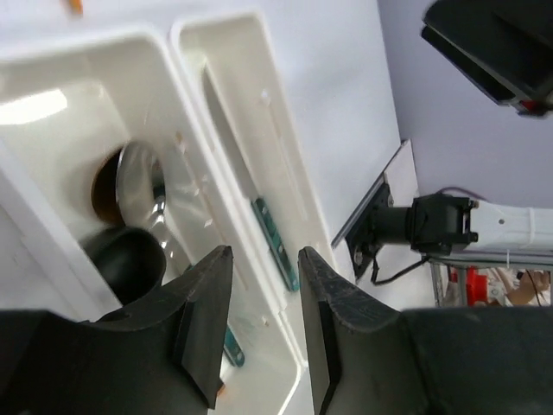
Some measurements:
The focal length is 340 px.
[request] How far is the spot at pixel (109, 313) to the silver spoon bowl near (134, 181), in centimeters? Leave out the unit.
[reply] 12.8
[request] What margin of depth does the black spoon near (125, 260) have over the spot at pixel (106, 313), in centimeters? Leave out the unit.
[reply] 11.8
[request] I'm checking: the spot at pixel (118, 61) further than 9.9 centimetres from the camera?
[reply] Yes.
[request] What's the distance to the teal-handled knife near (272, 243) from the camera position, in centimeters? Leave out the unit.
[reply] 33.5
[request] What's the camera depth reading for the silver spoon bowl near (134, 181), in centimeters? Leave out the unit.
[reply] 18.9
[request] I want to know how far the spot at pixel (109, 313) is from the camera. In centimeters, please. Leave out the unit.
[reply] 7.5
